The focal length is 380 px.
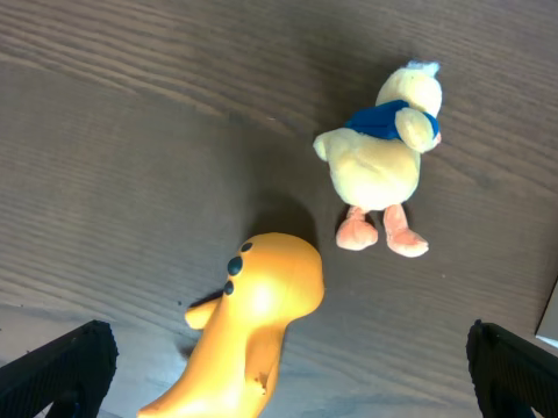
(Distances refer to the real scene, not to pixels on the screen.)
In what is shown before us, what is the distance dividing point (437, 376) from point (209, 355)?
187 mm

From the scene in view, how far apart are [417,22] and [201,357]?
332mm

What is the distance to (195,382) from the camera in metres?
0.229

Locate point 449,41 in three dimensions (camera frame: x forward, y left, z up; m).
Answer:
(0.338, -0.155, 0.153)

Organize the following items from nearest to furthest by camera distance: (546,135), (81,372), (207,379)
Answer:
(81,372) < (207,379) < (546,135)

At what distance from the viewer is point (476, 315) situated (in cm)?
30.6

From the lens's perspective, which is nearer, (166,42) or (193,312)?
(193,312)

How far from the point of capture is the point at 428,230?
314mm

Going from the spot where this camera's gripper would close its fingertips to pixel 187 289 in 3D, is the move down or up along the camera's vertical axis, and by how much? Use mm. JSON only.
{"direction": "down", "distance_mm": 30}

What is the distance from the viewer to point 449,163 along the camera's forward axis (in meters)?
0.322

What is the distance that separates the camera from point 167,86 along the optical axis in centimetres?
32.0

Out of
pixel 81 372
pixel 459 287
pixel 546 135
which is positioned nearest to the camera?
pixel 81 372

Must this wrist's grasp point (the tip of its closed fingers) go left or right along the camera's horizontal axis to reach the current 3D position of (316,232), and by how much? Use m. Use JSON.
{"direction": "right", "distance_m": 0.030}

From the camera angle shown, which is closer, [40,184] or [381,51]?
[40,184]

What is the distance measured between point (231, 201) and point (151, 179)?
0.222 feet

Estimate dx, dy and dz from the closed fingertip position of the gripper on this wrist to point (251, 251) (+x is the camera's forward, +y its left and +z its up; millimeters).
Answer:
(154, 19, 6)

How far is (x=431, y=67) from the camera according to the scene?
10.90 inches

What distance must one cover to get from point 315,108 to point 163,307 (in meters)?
0.205

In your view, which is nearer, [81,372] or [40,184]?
[81,372]

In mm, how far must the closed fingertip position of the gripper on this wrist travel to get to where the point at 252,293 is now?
147

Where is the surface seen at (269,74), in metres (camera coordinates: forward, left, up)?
(0.326, 0.009, 0.116)

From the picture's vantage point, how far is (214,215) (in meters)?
0.308

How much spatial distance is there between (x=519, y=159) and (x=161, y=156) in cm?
30.9

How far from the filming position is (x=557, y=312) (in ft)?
0.977

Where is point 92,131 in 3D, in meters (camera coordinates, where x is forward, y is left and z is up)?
(0.312, 0.153, 0.064)

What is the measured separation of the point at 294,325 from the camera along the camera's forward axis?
0.980ft

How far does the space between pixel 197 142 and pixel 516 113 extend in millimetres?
284
